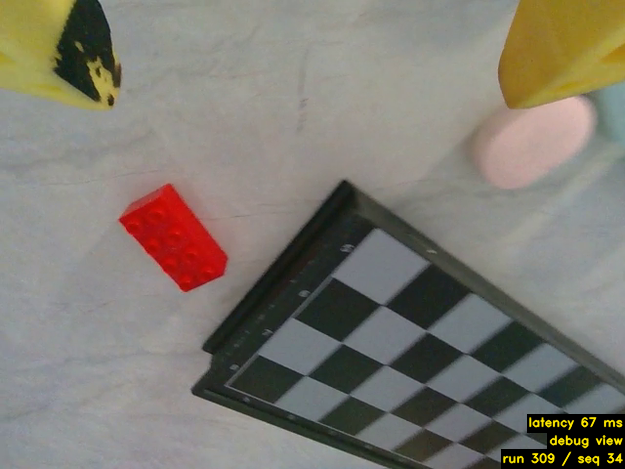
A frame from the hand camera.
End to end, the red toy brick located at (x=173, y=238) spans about 63 millimetres.
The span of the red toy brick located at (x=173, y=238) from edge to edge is 35 millimetres.
